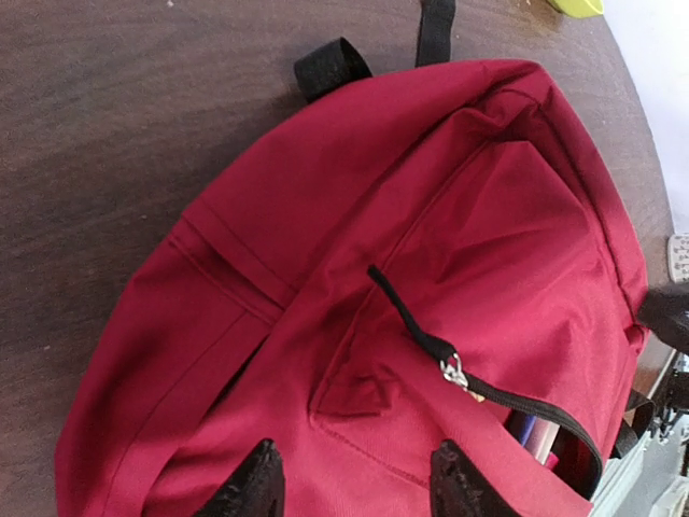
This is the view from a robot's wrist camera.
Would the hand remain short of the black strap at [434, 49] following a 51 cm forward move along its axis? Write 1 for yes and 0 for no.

0

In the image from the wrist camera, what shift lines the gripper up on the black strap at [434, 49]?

5.5 cm to the right, then 13.9 cm up

